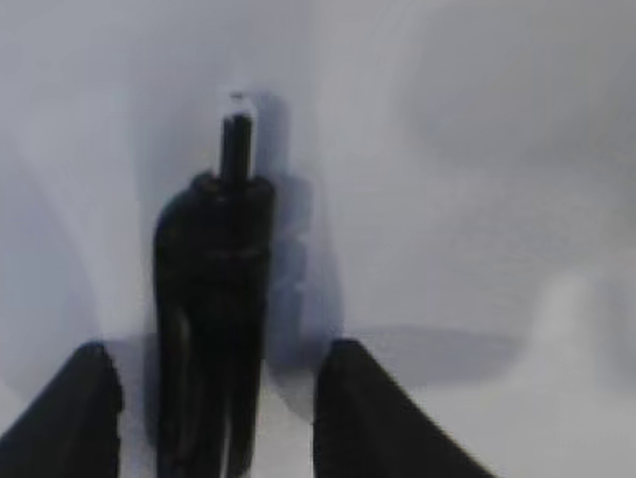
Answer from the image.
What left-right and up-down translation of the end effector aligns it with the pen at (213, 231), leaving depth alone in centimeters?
Right 0.0 cm, then up 2.6 cm

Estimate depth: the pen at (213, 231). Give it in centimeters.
10.3 cm

